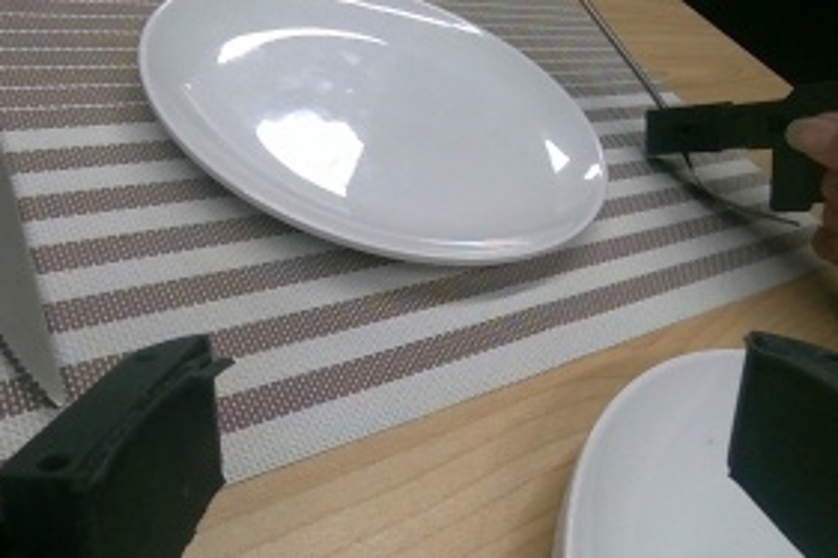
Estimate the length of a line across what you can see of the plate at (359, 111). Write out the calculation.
True size ≈ 19.3 cm
Edge pixels: (142, 43), (601, 196)
Size in pixels = √((601 - 142)² + (196 - 43)²) = 484 px
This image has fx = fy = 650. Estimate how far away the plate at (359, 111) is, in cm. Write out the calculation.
Depth = focal length · true size / size in pixels = 650 · 19.3 / 484 = 25.9 cm
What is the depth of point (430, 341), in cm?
21.7
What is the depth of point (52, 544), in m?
0.061
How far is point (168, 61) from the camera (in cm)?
24.9
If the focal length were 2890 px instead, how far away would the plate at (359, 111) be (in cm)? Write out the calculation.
Depth = focal length · true size / size in pixels = 2890 · 19.3 / 484 = 115.2 cm
